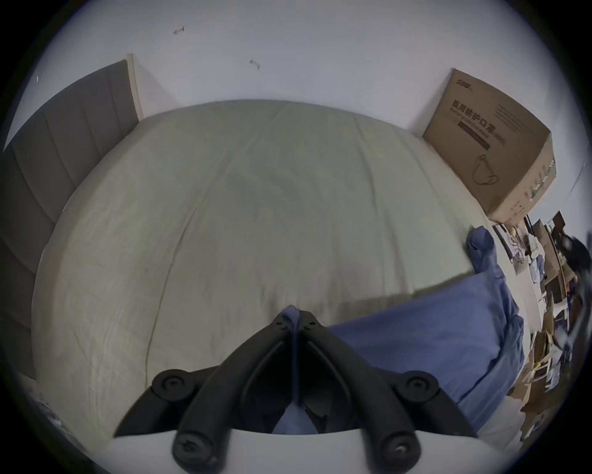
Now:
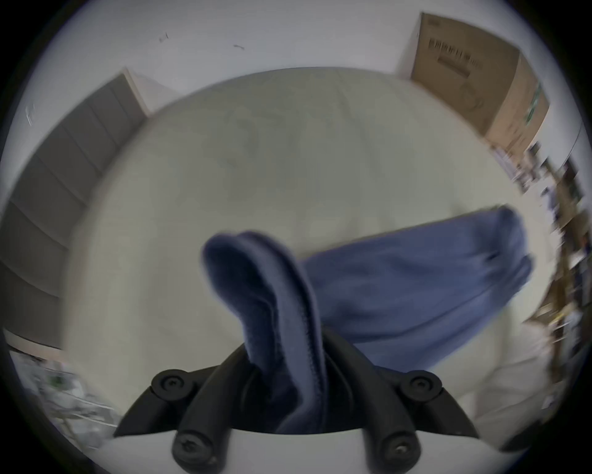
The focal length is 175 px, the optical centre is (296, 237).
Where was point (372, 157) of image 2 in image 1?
[404, 282]
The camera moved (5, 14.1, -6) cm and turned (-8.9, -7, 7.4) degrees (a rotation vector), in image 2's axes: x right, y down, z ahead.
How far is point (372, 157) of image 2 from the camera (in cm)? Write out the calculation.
Match in image 1: (404, 282)
Lens distortion: too large to triangulate
Depth by eye ≈ 25.1 cm
